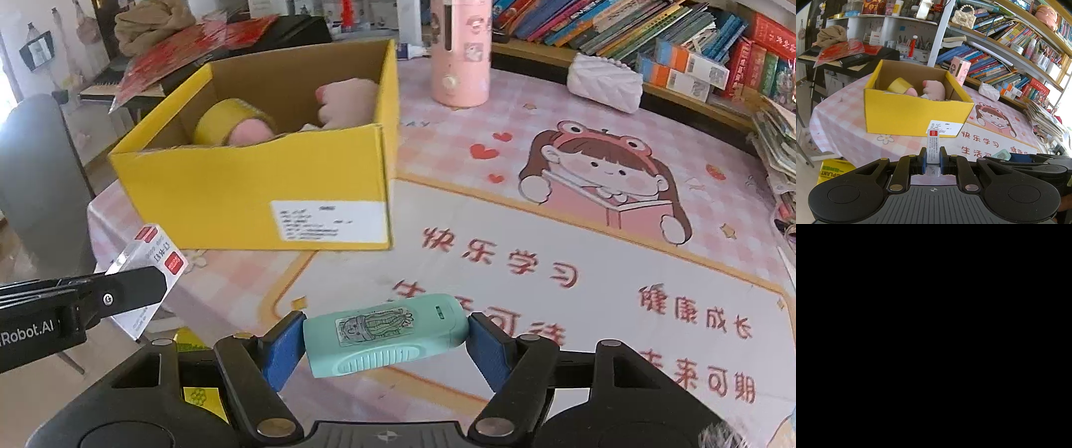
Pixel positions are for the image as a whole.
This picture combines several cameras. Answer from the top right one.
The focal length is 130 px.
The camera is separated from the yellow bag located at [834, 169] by 68.9 cm.
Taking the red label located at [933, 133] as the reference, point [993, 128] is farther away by 30.4 cm.
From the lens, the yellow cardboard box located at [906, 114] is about 26.0 cm away.
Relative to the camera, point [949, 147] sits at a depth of 31.7 cm.
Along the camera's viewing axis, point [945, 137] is 33.9 cm out.
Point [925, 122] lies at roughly 28.7 cm from the camera.
